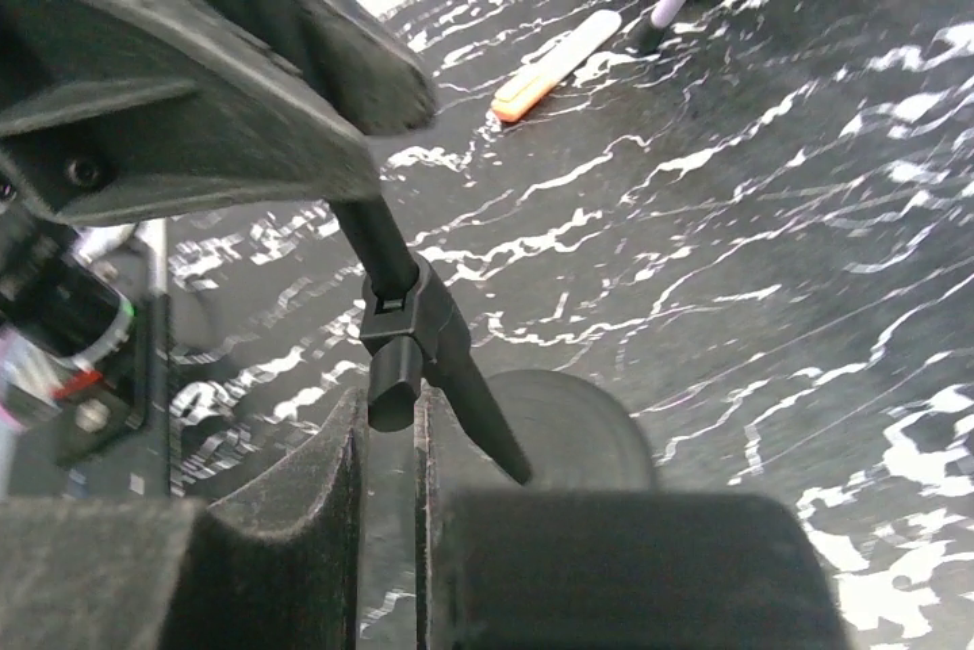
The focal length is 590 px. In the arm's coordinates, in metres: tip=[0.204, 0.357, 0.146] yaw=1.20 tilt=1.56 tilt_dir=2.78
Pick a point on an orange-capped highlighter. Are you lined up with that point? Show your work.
Orange-capped highlighter: pixel (537, 77)
Going straight down, the gripper lands at: (394, 400)
Offset right in the picture ≈ 0.057 m
Offset up in the picture ≈ 0.313 m
Picture right, in the arm's axes = (cos(yaw), sin(yaw)) = (cos(1.20), sin(1.20)) = (0.362, 0.932)
Picture up, in the arm's axes = (-sin(yaw), cos(yaw)) = (-0.932, 0.362)
Move = offset right × picture right + offset up × picture up = 0.057 × (0.362, 0.932) + 0.313 × (-0.932, 0.362) = (-0.271, 0.166) m
New position = tip + move = (0.204, 0.357) + (-0.271, 0.166) = (-0.067, 0.523) m
Distance to move = √((-0.271)² + 0.166²) = 0.318 m
Lined up (within 0.02 m)? 0.318 ≥ 0.02, so no
